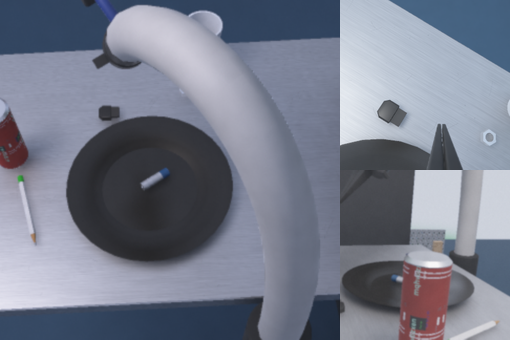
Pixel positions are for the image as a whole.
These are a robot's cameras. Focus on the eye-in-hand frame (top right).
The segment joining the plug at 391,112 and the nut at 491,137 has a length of 14.9 centimeters.
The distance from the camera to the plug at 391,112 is 29.1 centimeters.
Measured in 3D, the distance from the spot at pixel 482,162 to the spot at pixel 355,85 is 21.0 centimeters.
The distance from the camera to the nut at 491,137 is 31.3 centimeters.
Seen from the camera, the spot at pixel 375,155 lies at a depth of 27.4 centimeters.
